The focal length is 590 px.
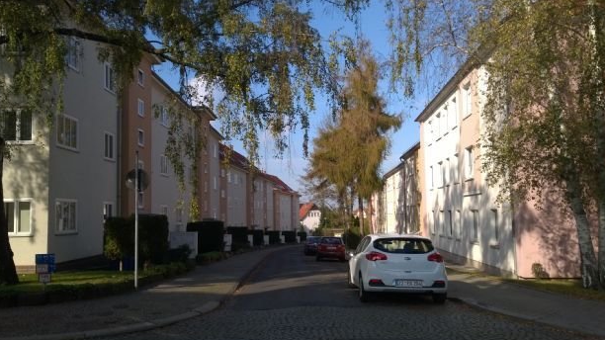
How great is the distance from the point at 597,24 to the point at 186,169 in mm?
10069

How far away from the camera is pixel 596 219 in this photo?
1913 cm

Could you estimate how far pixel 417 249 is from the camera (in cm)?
1273

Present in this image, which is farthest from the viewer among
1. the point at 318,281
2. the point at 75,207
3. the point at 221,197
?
the point at 221,197

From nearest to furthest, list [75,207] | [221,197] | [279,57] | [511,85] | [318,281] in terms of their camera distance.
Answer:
[279,57] < [511,85] < [318,281] < [75,207] < [221,197]

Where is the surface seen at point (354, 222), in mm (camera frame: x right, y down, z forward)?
(4997, 5092, 57115)

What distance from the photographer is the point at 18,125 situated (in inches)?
631

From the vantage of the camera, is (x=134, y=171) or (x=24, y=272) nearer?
(x=134, y=171)

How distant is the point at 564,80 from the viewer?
13.3 metres

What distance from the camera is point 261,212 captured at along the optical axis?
78.9m

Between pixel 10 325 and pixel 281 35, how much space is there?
691 centimetres

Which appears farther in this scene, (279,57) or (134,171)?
(134,171)

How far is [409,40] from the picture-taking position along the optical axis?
1356 centimetres

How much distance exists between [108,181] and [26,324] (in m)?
16.5

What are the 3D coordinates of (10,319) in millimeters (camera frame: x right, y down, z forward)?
(-4993, 2560, 10169)

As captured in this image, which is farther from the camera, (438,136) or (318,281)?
(438,136)

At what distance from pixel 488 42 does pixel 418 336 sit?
7.54 m

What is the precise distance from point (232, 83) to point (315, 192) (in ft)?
131

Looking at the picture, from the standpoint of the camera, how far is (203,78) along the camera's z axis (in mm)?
11998

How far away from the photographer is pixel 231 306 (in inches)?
495

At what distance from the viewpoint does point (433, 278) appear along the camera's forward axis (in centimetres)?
1240

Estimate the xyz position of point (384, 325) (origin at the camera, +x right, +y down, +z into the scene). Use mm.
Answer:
(1350, 2578, 9806)

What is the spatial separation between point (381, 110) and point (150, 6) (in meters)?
33.8
